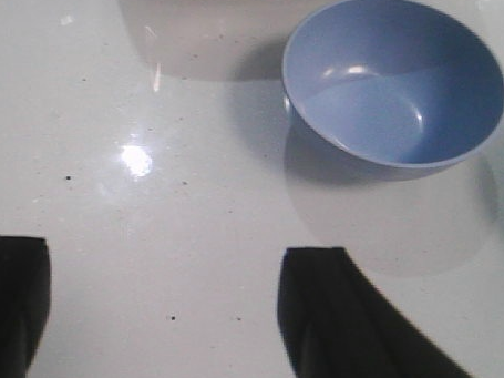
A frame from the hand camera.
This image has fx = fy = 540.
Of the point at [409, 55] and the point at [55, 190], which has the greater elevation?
The point at [409, 55].

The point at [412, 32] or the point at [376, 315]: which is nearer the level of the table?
The point at [412, 32].

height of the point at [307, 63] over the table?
28 millimeters.

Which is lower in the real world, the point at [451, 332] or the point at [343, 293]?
The point at [451, 332].

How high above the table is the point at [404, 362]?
237 millimeters.

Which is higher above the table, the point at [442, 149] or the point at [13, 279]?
The point at [13, 279].

